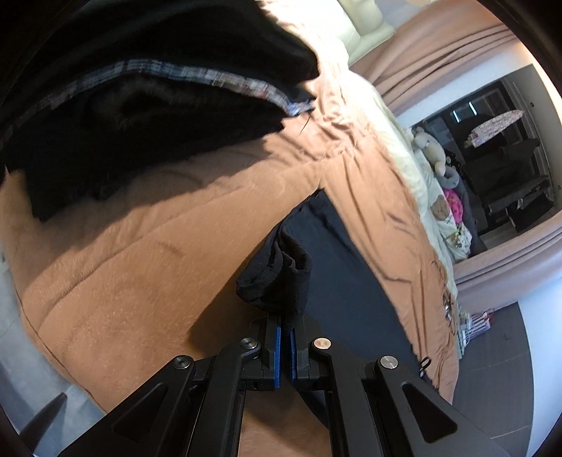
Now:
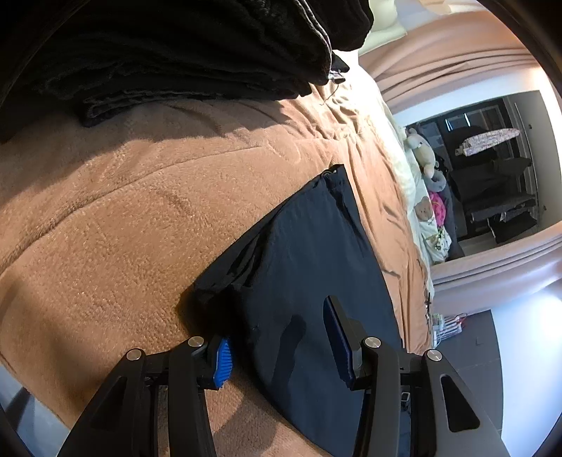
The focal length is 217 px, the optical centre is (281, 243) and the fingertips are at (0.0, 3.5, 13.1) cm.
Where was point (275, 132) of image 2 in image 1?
[257, 170]
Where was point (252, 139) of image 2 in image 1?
[233, 183]
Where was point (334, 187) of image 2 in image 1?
[317, 210]
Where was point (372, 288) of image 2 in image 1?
[371, 298]
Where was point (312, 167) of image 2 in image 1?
[296, 194]
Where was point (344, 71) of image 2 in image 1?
[312, 100]
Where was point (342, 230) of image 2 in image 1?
[331, 248]
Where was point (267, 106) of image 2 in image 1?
[248, 147]
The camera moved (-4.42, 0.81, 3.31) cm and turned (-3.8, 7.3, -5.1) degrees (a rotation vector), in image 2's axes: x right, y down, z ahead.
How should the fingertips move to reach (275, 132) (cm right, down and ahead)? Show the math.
Same point in image 1: (257, 170)
Lens distortion: small
Without the rotation = (257, 170) rotated by (3.8, -7.3, 5.1) degrees = (235, 149)
Disparity in x = 235 - 275 = -40 px
Pixels from centre = 235 - 281 = -46 px
Depth = (focal length · move right - pixels from centre · move ahead) / disparity = (217 · (-4.42) - (-46) · 3.31) / (-40) = (-959.14 - (-152.26)) / (-40) = -806.88 / (-40) = 20.2 cm
Right of the camera ≈ -0.6 cm
Down from the camera ≈ -11.4 cm
Offset = (right, down, depth) - fingertips = (-0.6, -11.4, 20.2) - (0.0, 3.5, 13.1) = (-0.6, -14.9, 7.1) cm
Would closing now pinch that exact spot? no
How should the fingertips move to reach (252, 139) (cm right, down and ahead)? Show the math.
Same point in image 1: (233, 183)
Lens distortion: small
Without the rotation = (233, 183) rotated by (3.8, -7.3, 5.1) degrees = (208, 159)
Disparity in x = 208 - 252 = -44 px
Pixels from centre = 208 - 281 = -73 px
Depth = (focal length · move right - pixels from centre · move ahead) / disparity = (217 · (-4.42) - (-73) · 3.31) / (-44) = (-959.14 - (-241.63)) / (-44) = -717.51 / (-44) = 16.3 cm
Right of the camera ≈ -2.4 cm
Down from the camera ≈ -8.6 cm
Offset = (right, down, depth) - fingertips = (-2.4, -8.6, 16.3) - (0.0, 3.5, 13.1) = (-2.4, -12.1, 3.2) cm
Would closing now pinch that exact spot? no
